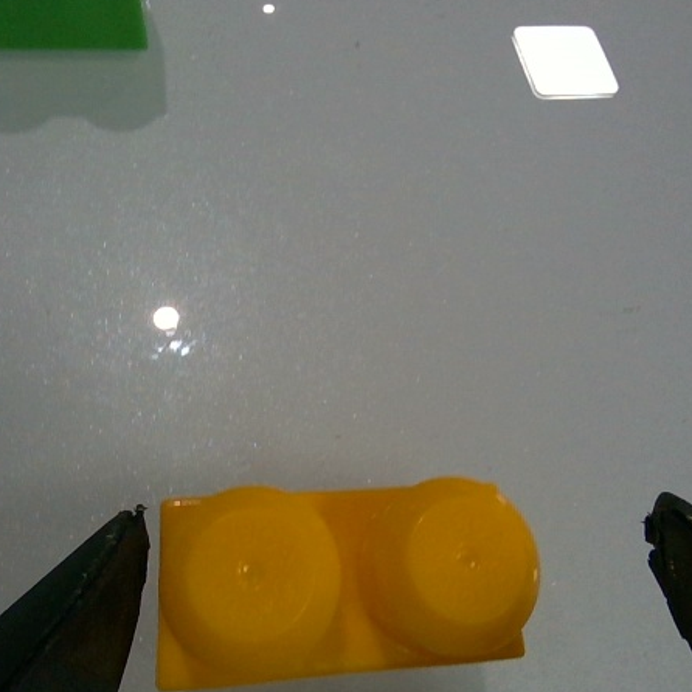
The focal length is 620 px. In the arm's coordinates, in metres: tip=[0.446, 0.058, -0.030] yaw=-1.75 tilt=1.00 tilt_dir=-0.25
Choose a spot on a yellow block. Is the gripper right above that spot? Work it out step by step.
Yellow block: pixel (348, 584)
Where the gripper would land: (379, 500)
Gap right in the image ≈ -0.006 m
Gap up in the image ≈ -0.013 m
Image right, in the arm's axes = (cos(yaw), sin(yaw)) = (cos(-1.75), sin(-1.75)) = (-0.178, -0.984)
Image up, in the arm's axes = (-sin(yaw), cos(yaw)) = (0.984, -0.178)
Move = gap right * image right + gap up * image up = -0.006 * (-0.178, -0.984) + (-0.013) * (0.984, -0.178) = (-0.012, 0.008) m
New position = tip + move = (0.446, 0.058) + (-0.012, 0.008) = (0.434, 0.066) m
Length of the move = sqrt((-0.012)^2 + 0.008^2) = 0.014 m
Lined up (within 0.02 m)? 0.014 < 0.02, so yes
